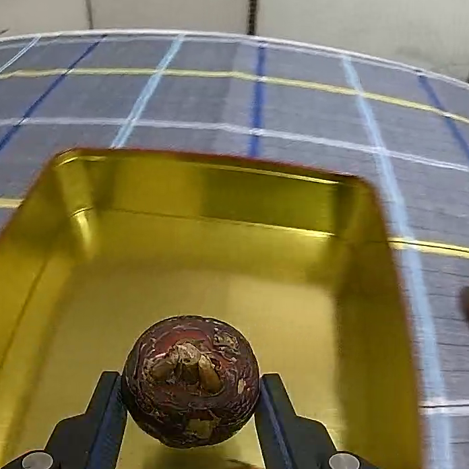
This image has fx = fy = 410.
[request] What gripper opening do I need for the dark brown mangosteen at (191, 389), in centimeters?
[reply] 3.9 centimeters
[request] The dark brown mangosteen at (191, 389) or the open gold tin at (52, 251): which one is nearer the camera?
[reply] The dark brown mangosteen
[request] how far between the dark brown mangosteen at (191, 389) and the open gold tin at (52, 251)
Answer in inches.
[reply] 5.7 inches
